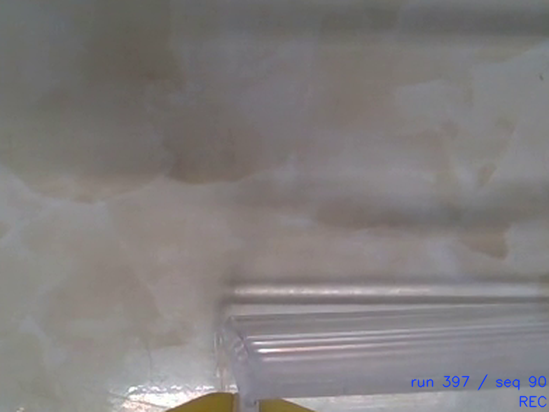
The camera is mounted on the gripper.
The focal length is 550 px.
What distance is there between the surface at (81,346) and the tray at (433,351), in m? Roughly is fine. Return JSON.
{"estimate_m": 0.09}

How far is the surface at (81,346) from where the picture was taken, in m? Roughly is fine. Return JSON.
{"estimate_m": 0.14}

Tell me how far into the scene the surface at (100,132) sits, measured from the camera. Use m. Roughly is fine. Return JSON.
{"estimate_m": 0.13}

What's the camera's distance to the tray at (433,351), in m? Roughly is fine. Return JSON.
{"estimate_m": 0.15}

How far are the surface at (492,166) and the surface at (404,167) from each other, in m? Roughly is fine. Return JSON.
{"estimate_m": 0.02}

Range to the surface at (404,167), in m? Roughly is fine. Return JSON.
{"estimate_m": 0.14}

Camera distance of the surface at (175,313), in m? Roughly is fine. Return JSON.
{"estimate_m": 0.14}

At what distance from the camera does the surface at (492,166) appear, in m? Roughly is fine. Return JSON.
{"estimate_m": 0.14}

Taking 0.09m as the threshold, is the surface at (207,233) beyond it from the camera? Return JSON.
{"estimate": true}

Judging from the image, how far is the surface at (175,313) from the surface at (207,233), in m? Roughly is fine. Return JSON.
{"estimate_m": 0.02}

